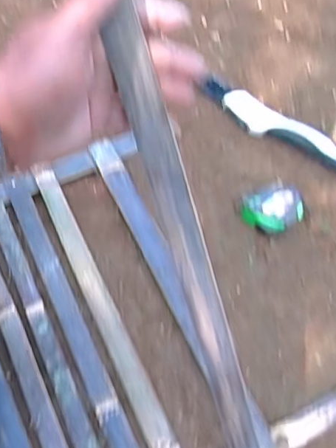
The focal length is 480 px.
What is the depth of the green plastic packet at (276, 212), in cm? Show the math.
Edge pixels: (239, 210), (304, 210)
Real size ≈ 9.3 cm
Apparent size = 304 − 239 = 65 px
Depth = focal length × real size ÷ apparent size = 480 × 9.3 ÷ 65 = 68.7 cm
